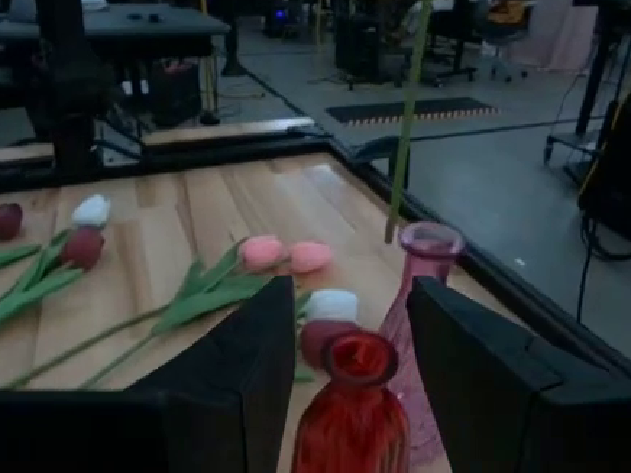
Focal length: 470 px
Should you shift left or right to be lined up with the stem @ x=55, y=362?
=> Left.
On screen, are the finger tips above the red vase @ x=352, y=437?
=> Yes.
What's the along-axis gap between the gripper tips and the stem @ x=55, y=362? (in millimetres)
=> About 189 mm.
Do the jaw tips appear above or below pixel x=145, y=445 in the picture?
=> Above.
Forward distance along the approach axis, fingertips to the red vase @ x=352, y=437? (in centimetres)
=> About 7.2 cm.
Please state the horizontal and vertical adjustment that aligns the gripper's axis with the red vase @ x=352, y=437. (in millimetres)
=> 8 mm right; 119 mm down.
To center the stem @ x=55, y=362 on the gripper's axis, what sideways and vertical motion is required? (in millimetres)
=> 202 mm left; 169 mm down.
